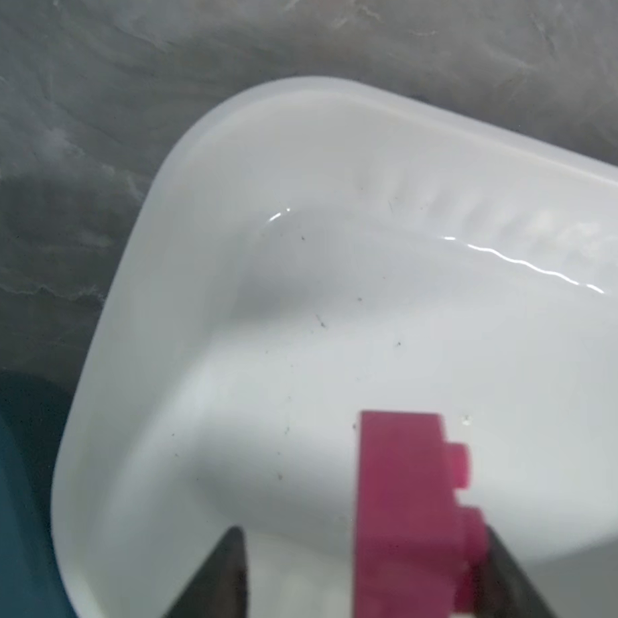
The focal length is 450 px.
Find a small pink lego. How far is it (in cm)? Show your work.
Position in the image: (420, 538)
Opposite edges: (355, 527), (485, 532)
Apparent size = sqrt((485 - 355)^2 + (532 - 527)^2) = 130 px
Actual size ≈ 2.2 cm
Distance = focal length * actual size / apparent size = 450 * 2.2 / 130 = 7.6 cm
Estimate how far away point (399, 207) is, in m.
0.19
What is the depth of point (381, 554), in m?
0.07
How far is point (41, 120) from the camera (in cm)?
19.8
